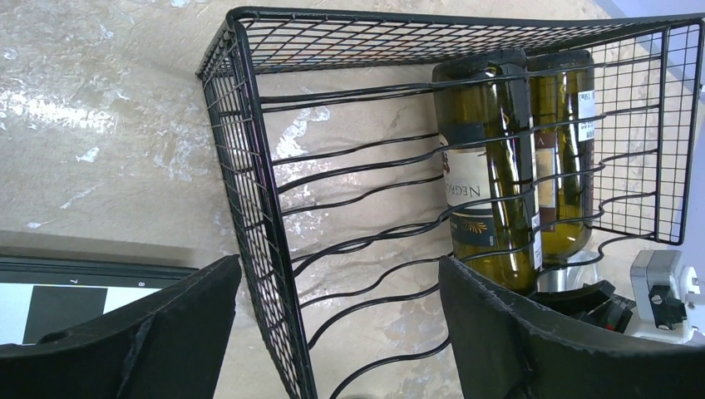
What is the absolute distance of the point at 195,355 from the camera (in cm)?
10.5

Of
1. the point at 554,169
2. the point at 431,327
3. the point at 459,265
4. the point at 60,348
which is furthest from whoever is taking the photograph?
the point at 431,327

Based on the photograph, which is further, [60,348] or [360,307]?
[360,307]

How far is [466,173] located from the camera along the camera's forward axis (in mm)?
309

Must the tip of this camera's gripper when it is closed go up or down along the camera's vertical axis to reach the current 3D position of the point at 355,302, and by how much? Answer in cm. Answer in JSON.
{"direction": "down", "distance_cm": 7.1}

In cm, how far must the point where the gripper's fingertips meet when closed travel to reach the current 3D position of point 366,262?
19.4

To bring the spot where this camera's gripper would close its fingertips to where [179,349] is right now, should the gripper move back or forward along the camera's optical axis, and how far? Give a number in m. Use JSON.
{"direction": "back", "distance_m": 0.053}

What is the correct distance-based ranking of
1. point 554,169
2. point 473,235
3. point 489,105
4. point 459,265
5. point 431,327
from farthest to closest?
point 431,327, point 554,169, point 473,235, point 489,105, point 459,265

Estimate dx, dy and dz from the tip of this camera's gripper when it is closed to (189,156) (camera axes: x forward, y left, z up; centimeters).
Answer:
(10.3, 11.1, 5.7)

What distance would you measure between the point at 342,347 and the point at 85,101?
0.918 ft

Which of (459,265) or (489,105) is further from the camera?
(489,105)

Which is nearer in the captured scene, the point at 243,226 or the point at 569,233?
the point at 243,226

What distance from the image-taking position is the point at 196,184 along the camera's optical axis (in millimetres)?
256

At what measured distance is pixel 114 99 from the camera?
0.22 metres

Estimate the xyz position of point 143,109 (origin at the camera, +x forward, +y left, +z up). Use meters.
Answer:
(0.233, 0.141, 0.061)

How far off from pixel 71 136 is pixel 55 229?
0.192 ft

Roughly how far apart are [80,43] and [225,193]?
0.12 m

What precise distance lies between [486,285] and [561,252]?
329 millimetres

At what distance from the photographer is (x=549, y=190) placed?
13.86 inches

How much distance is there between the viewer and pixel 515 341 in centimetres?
7.8

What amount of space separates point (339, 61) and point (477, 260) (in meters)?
0.21

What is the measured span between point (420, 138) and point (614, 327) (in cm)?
22.0

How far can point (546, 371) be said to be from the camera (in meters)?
0.07

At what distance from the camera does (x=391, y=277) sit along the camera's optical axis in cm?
35.7

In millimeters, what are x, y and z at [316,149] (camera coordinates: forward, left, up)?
(296, 35, 44)

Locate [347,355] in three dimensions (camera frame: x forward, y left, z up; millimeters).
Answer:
(345, 11, -148)

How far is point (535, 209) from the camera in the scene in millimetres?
314
